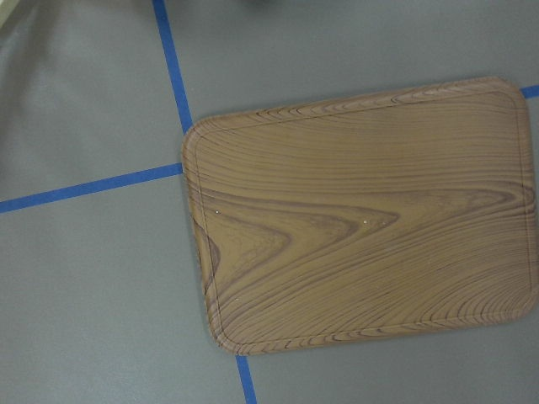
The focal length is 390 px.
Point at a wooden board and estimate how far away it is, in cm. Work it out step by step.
Position in the image: (371, 216)
Edges: (349, 99), (384, 337)
Apparent size = √((384 − 349)² + (337 − 99)²) = 241 px
True size ≈ 21.6 cm
Depth = focal length × true size ÷ apparent size = 390 × 21.6 ÷ 241 = 35.0 cm
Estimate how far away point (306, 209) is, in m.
0.34
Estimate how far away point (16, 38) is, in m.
0.35
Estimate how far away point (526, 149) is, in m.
0.34
